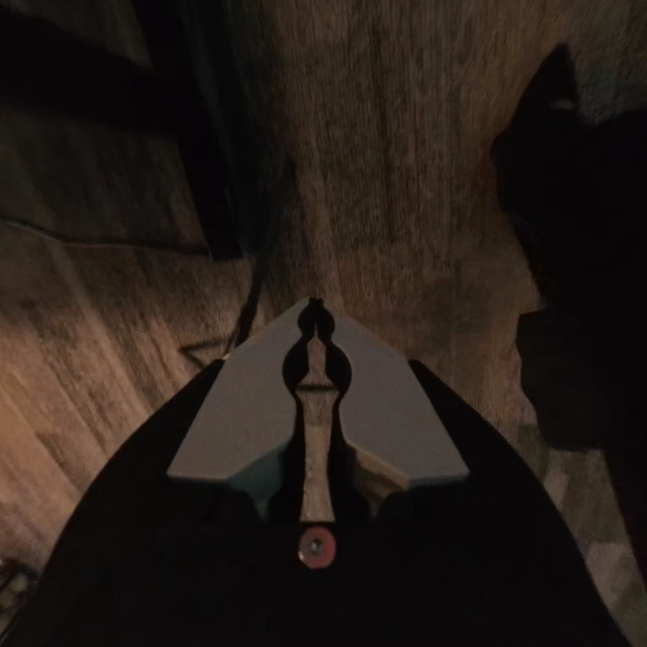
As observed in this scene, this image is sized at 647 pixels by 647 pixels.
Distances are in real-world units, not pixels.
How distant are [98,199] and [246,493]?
3.062 feet

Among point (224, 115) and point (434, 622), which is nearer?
point (434, 622)

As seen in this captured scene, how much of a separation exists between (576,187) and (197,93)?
65.5 cm

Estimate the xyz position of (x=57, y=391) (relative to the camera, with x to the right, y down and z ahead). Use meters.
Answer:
(-0.919, 0.236, 1.071)

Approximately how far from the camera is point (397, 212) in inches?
26.33

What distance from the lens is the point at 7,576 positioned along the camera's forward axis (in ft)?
5.705

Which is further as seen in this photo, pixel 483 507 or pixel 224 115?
pixel 224 115

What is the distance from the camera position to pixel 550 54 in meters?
0.530

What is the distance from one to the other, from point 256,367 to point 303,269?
677mm

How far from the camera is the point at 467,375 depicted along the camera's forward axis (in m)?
0.804

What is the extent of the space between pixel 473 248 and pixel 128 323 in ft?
3.025

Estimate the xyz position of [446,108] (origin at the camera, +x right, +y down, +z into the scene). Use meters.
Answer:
(0.222, -0.387, 0.582)

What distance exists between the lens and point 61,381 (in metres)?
1.045

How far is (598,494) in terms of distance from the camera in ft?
2.947

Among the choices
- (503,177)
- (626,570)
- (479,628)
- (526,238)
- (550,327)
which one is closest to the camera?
(479,628)

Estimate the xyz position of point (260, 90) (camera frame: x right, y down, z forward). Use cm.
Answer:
(-12.2, -44.5, 61.6)

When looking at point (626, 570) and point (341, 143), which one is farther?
point (626, 570)

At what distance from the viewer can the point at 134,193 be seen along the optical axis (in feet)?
2.419

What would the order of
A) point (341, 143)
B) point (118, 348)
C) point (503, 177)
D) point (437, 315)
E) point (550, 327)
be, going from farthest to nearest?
1. point (118, 348)
2. point (437, 315)
3. point (341, 143)
4. point (503, 177)
5. point (550, 327)

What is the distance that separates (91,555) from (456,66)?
745mm

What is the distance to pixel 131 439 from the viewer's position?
70mm

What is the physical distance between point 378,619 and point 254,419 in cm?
4.5

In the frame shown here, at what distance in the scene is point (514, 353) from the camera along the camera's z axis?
0.758m
